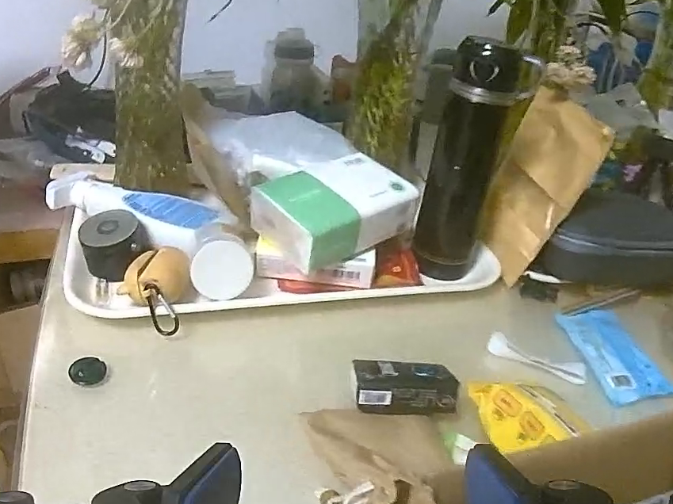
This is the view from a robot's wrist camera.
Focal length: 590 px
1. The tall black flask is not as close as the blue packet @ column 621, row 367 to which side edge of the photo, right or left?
right
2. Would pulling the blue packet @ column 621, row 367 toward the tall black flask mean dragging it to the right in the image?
no
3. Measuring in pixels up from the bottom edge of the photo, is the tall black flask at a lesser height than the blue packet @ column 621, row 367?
no
